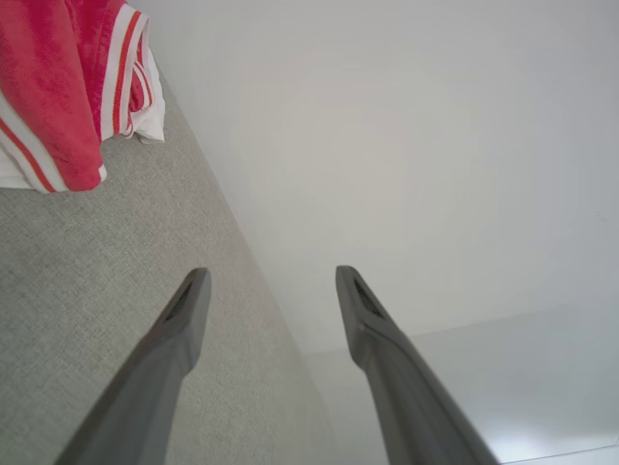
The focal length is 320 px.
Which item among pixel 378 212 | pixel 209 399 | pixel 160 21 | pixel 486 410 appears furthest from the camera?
pixel 486 410

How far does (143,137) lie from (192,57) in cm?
26.5

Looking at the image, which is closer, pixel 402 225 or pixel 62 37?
pixel 62 37

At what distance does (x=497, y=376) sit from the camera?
3.020ft

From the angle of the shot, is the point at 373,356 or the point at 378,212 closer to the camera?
the point at 373,356

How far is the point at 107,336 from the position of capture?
0.549 feet

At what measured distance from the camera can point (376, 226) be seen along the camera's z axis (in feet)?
2.061

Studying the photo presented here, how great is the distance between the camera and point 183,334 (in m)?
0.078

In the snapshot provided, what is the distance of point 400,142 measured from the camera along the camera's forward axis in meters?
0.536

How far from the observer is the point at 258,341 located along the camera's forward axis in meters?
0.361

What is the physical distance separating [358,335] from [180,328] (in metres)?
0.045

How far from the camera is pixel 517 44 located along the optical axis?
0.459 m

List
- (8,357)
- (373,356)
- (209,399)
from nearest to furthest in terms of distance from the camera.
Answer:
(373,356) < (8,357) < (209,399)

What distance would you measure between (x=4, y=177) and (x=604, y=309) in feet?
3.556

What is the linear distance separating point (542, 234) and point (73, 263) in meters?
0.756

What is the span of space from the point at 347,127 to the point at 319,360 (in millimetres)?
671

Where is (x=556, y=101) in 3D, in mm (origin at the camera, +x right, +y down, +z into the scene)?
(374, -198, 498)

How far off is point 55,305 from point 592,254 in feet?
2.909

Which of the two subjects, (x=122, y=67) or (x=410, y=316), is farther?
(x=410, y=316)

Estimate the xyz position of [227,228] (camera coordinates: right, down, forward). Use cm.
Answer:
(-10.0, -0.5, 37.7)

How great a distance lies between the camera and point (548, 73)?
1.554 feet

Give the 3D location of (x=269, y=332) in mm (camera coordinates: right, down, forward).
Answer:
(-52, 129, 408)

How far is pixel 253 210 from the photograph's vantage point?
592mm
